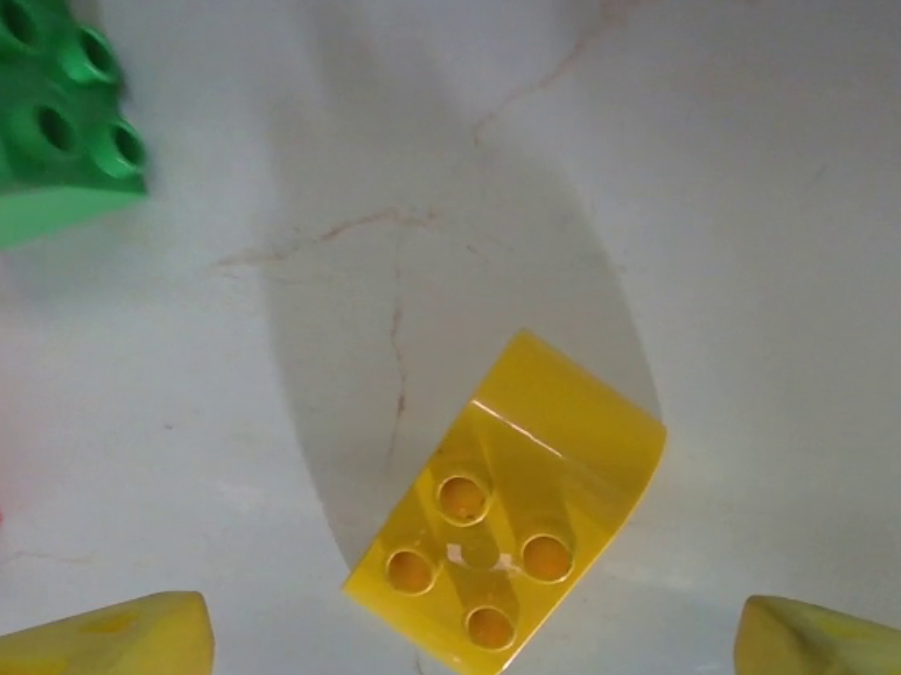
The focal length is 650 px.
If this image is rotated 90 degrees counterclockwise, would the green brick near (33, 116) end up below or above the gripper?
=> below
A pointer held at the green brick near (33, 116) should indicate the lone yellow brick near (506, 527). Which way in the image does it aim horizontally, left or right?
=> right
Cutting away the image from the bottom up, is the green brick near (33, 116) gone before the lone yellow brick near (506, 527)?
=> no
